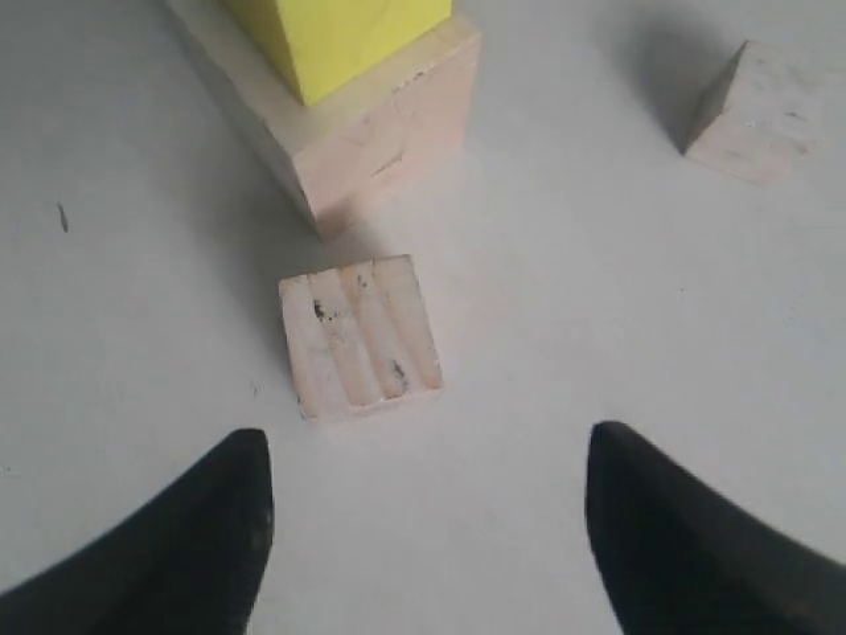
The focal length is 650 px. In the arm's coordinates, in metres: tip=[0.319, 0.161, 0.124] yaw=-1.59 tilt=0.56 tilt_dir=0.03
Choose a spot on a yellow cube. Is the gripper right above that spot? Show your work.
Yellow cube: pixel (319, 42)
Where the gripper would land: (426, 448)
Error right in the picture ≈ -0.033 m
Error up in the picture ≈ 0.116 m
Picture right, in the arm's axes = (cos(yaw), sin(yaw)) = (cos(-1.59), sin(-1.59)) = (-0.019, -1.000)
Picture up, in the arm's axes = (-sin(yaw), cos(yaw)) = (1.000, -0.019)
Move = error right · picture right + error up · picture up = -0.033 · (-0.019, -1.000) + 0.116 · (1.000, -0.019) = (0.117, 0.031) m
Goal = tip + move = (0.319, 0.161) + (0.117, 0.031) = (0.436, 0.192) m
Distance to move = √(0.117² + 0.031²) = 0.121 m
Lined up (within 0.02 m)? 0.121 ≥ 0.02, so no
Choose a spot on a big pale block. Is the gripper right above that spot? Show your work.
Big pale block: pixel (357, 323)
Where the gripper would land: (426, 448)
Error right in the picture ≈ -0.025 m
Error up in the picture ≈ 0.044 m
Picture right, in the arm's axes = (cos(yaw), sin(yaw)) = (cos(-1.59), sin(-1.59)) = (-0.019, -1.000)
Picture up, in the arm's axes = (-sin(yaw), cos(yaw)) = (1.000, -0.019)
Move = error right · picture right + error up · picture up = -0.025 · (-0.019, -1.000) + 0.044 · (1.000, -0.019) = (0.044, 0.024) m
Goal = tip + move = (0.319, 0.161) + (0.044, 0.024) = (0.363, 0.185) m
Distance to move = √(0.044² + 0.024²) = 0.050 m
Lined up (within 0.02 m)? 0.050 ≥ 0.02, so no
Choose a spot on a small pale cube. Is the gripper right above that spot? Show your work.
Small pale cube: pixel (759, 118)
Where the gripper would land: (426, 448)
Error right in the picture ≈ 0.131 m
Error up in the picture ≈ 0.133 m
Picture right, in the arm's axes = (cos(yaw), sin(yaw)) = (cos(-1.59), sin(-1.59)) = (-0.019, -1.000)
Picture up, in the arm's axes = (-sin(yaw), cos(yaw)) = (1.000, -0.019)
Move = error right · picture right + error up · picture up = 0.131 · (-0.019, -1.000) + 0.133 · (1.000, -0.019) = (0.131, -0.134) m
Goal = tip + move = (0.319, 0.161) + (0.131, -0.134) = (0.450, 0.027) m
Distance to move = √(0.131² + (-0.134)²) = 0.187 m
Lined up (within 0.02 m)? 0.187 ≥ 0.02, so no
